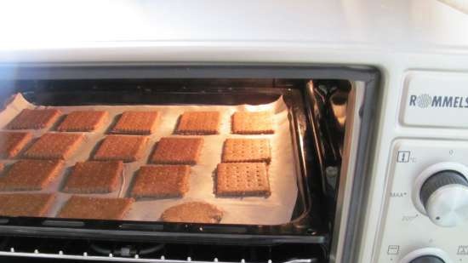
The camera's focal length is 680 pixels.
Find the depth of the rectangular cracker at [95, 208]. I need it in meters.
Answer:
~0.615 meters
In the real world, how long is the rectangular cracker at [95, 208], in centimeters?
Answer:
~6.3 centimeters
